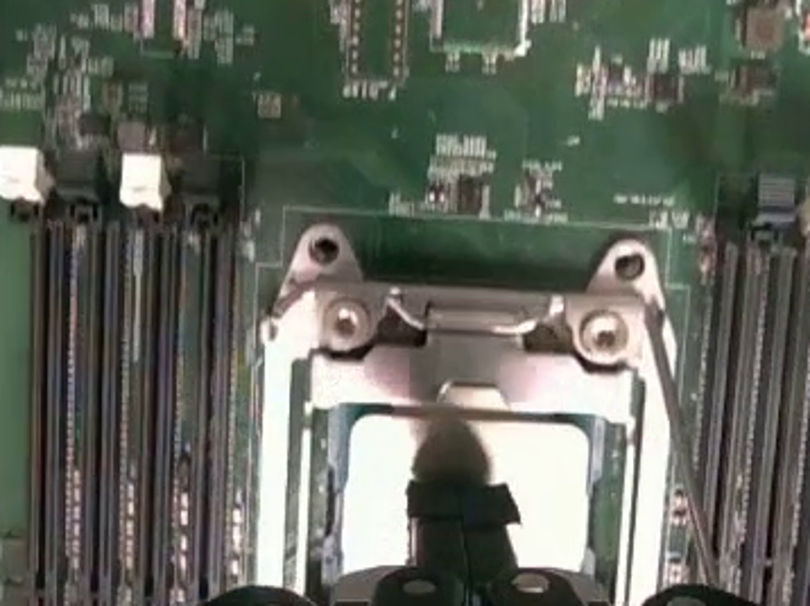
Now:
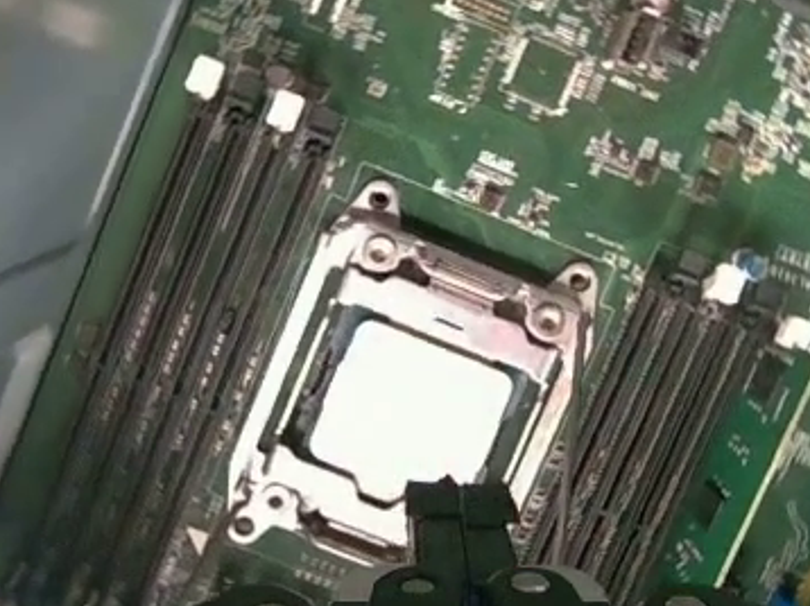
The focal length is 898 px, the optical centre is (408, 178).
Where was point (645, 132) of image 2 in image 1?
[647, 35]
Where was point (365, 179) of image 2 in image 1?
[296, 230]
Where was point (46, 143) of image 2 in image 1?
out of view
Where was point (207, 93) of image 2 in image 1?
[32, 194]
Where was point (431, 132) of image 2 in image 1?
[360, 138]
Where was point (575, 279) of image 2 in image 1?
[622, 264]
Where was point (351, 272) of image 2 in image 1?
[319, 360]
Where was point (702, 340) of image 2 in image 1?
out of view
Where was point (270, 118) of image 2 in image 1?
[125, 198]
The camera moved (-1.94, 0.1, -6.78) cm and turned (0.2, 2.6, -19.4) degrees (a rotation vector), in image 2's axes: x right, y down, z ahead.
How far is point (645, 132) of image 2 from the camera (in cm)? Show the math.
Match in image 1: (647, 35)
Lens distortion: small
Without the rotation = (647, 35) rotated by (-0.2, -2.6, 19.4) degrees = (637, 119)
Parallax in y = 119 - 132 = -13 px
Pixels from centre = 119 - 178 = -59 px
Depth = (focal length * move down - pixels from centre * move ahead) / parallax = (898 * 0.1 - (-59) * (-6.78)) / (-13) = (89.8 - 400.02) / (-13) = -310.22 / (-13) = 23.9 cm
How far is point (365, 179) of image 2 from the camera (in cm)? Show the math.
Match in image 1: (296, 230)
Lens distortion: small
Without the rotation = (296, 230) rotated by (-0.2, -2.6, 19.4) degrees = (244, 186)
Parallax in x = 244 - 365 = -121 px
Pixels from centre = 244 - 408 = -164 px
Depth = (focal length * move right - pixels from centre * move ahead) / parallax = (898 * (-1.94) - (-164) * (-6.78)) / (-121) = (-1742.12 - 1111.92) / (-121) = -2854.04 / (-121) = 23.6 cm
